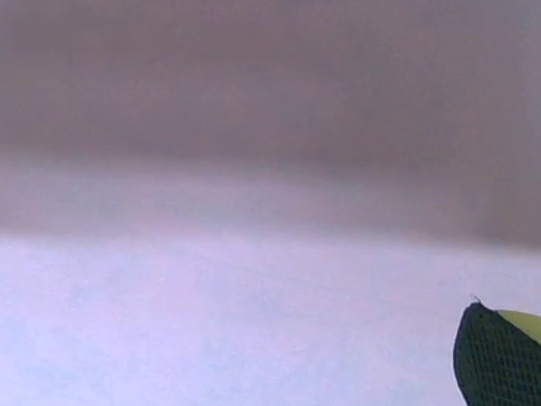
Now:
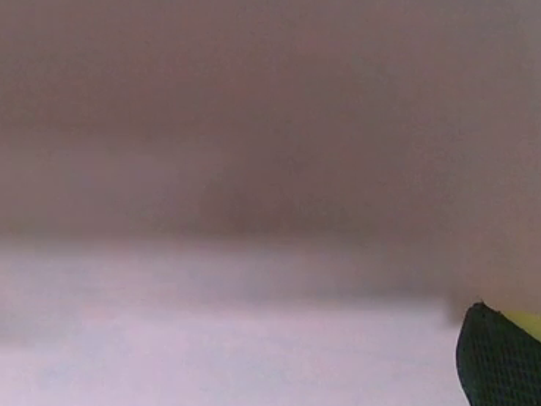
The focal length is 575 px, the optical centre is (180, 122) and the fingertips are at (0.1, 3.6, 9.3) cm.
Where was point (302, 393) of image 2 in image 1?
[295, 324]
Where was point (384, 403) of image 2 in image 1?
[369, 340]
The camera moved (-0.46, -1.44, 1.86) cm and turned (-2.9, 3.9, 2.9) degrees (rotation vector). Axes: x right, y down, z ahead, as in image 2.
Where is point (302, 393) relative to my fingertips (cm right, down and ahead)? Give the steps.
Same point in image 1: (295, 324)
Lens distortion: small
Without the rotation = (295, 324) rotated by (2.9, -3.9, -2.9) degrees = (262, 285)
Disparity in y = 285 − 393 = -108 px
Pixels from centre = 285 − 122 = 163 px
Depth = (focal length × move down − pixels from centre × move ahead) / disparity = (575 × (-1.44) − 163 × 1.86) / (-108) = (-828 − 303.18) / (-108) = -1131.18 / (-108) = 10.5 cm
Right of the camera = (x − centre x) × depth / focal length = (302 − 180) × 10.5 / 575 = 2.2 cm
Down from the camera = (y − centre y) × depth / focal length = (393 − 122) × 10.5 / 575 = 4.9 cm
Offset = (right, down, depth) − fingertips = (2.2, 4.9, 10.5) − (0.1, 3.6, 9.3) = (2.1, 1.3, 1.2) cm
Between the fingers? no
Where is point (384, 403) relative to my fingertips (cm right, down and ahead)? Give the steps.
Same point in image 1: (369, 340)
Lens distortion: small
Without the rotation = (369, 340) rotated by (2.9, -3.9, -2.9) degrees = (333, 295)
Disparity in y = 295 − 403 = -108 px
Pixels from centre = 295 − 122 = 173 px
Depth = (focal length × move down − pixels from centre × move ahead) / disparity = (575 × (-1.44) − 173 × 1.86) / (-108) = (-828 − 321.78) / (-108) = -1149.78 / (-108) = 10.6 cm
Right of the camera = (x − centre x) × depth / focal length = (384 − 180) × 10.6 / 575 = 3.8 cm
Down from the camera = (y − centre y) × depth / focal length = (403 − 122) × 10.6 / 575 = 5.2 cm
Offset = (right, down, depth) − fingertips = (3.8, 5.2, 10.6) − (0.1, 3.6, 9.3) = (3.7, 1.6, 1.3) cm
Between the fingers? no
